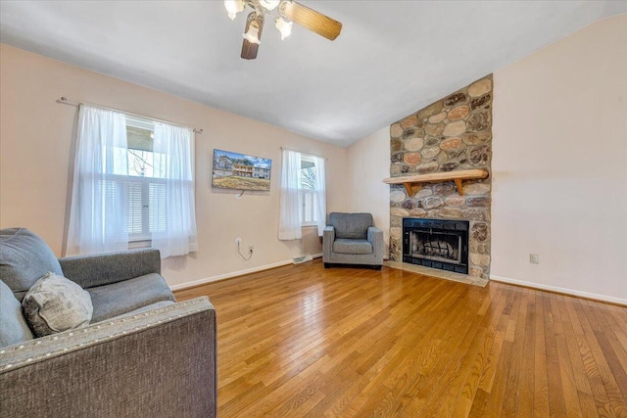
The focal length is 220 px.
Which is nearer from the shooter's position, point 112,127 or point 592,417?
point 592,417

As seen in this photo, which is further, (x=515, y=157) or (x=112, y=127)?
(x=515, y=157)

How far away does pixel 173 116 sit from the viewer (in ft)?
8.43

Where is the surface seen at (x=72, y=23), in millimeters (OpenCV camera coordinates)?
(-1801, -1386, 1669)

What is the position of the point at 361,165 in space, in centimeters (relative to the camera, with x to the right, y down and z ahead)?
(97, -86, 447)

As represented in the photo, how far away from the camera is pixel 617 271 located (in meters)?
2.33

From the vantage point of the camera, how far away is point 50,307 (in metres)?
0.96

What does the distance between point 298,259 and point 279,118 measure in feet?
7.48

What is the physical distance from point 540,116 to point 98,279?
476 cm

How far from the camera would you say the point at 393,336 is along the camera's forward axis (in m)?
1.74

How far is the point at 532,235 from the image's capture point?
9.14 feet

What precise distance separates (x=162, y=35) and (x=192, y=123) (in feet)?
3.21

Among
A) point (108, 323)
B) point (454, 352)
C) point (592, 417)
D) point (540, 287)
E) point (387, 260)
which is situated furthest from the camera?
point (387, 260)

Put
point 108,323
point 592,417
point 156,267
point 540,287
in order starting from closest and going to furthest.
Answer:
point 108,323
point 592,417
point 156,267
point 540,287

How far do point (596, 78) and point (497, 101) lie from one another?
2.76 feet

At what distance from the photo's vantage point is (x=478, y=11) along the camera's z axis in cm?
205

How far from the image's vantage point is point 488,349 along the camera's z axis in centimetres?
157

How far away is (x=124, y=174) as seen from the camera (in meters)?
2.24

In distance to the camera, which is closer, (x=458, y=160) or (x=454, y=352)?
(x=454, y=352)

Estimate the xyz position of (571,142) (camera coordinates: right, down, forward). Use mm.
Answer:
(2961, -764, 2557)

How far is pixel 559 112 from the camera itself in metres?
2.62

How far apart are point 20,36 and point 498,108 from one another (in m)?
4.95

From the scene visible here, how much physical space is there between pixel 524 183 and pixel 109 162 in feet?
15.4
